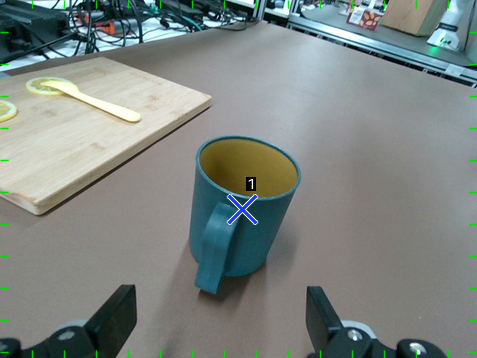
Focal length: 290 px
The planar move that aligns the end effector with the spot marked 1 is 1.1 cm right and 4.1 cm up.
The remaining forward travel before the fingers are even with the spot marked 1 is 3.4 cm.
